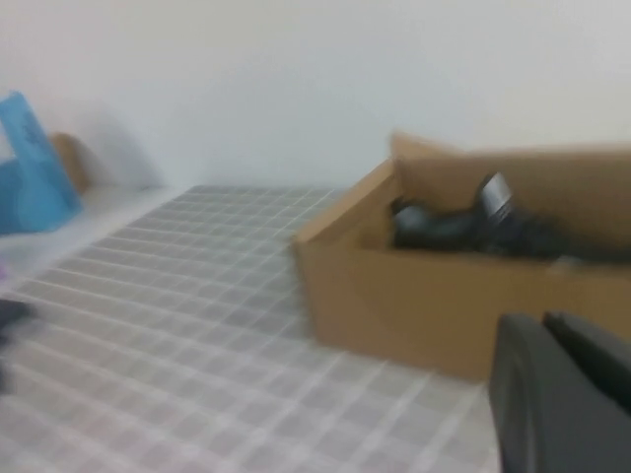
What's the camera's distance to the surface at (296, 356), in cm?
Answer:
62
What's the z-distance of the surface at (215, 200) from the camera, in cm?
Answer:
116
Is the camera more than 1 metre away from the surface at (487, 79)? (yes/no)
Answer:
no
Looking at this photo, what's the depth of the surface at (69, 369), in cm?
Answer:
70
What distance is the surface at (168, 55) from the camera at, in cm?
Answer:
113
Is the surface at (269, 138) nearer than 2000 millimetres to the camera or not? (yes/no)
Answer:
yes
